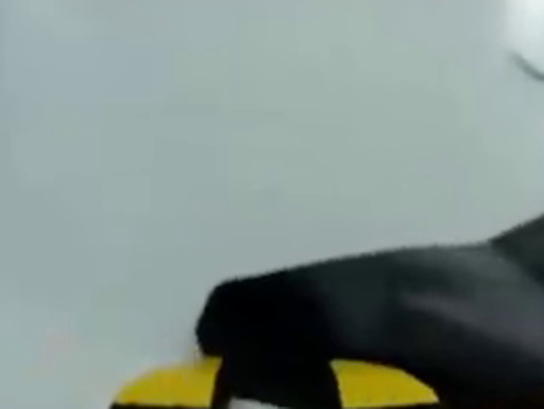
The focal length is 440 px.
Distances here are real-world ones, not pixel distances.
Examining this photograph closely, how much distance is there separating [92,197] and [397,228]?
0.429ft

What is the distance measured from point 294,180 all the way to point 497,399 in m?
0.12

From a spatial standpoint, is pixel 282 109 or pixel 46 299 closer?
pixel 46 299

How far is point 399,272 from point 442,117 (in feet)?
0.47

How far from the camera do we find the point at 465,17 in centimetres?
42.4

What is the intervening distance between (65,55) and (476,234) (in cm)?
31.3

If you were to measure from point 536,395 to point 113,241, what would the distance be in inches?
6.31

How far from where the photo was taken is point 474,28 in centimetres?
39.3

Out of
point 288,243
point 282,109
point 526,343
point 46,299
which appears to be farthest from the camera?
point 282,109

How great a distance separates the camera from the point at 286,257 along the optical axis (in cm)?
16.3

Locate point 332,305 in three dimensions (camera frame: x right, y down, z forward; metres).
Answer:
(0.018, 0.030, 0.128)

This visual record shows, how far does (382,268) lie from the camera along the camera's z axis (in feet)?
0.47

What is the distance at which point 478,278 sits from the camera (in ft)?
0.46

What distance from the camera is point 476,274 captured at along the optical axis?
0.470 feet

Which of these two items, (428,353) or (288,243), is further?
(288,243)

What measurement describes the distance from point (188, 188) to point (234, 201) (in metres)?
0.02

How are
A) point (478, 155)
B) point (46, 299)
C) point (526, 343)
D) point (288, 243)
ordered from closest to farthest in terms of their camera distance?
point (526, 343) → point (46, 299) → point (288, 243) → point (478, 155)

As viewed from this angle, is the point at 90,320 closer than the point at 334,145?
Yes

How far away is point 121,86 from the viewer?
0.27 m

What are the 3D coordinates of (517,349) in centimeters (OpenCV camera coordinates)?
(7.7, 4.6, 11.9)

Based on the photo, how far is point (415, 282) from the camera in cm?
13.8

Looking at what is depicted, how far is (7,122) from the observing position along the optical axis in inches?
9.20

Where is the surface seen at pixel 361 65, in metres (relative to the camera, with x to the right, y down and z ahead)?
(0.063, -0.097, 0.298)
